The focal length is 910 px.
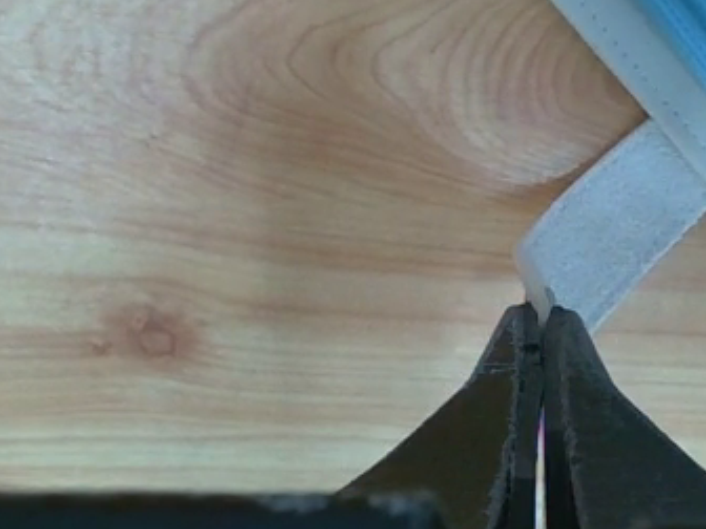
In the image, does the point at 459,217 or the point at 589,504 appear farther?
the point at 459,217

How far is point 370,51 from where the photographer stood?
0.154 meters

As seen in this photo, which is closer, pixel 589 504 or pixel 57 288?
pixel 589 504

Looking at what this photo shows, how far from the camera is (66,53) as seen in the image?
152mm

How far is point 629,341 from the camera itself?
0.178m

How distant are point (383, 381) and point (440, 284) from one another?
0.022 m

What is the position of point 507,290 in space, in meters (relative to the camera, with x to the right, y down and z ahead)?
(0.029, 0.005, 0.172)

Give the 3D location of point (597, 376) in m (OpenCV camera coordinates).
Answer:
(0.030, 0.014, 0.108)

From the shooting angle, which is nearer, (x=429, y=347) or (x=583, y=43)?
(x=583, y=43)

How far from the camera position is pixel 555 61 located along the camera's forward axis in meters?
0.156

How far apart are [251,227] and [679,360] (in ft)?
0.294

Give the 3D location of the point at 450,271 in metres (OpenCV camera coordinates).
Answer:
(0.018, 0.001, 0.170)

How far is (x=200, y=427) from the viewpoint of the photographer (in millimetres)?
177

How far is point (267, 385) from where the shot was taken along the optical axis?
17.5 cm

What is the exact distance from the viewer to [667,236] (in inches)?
6.47

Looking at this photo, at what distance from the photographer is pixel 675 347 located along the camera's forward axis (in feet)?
0.589

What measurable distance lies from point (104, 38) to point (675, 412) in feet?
0.427

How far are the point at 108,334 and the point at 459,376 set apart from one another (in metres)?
0.063

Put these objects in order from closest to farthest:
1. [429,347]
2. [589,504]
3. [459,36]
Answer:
[589,504] < [459,36] < [429,347]

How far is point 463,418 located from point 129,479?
0.101m

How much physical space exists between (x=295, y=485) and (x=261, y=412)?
0.018 meters

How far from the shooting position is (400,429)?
7.13 inches

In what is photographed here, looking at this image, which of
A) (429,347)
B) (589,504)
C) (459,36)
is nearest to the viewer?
(589,504)
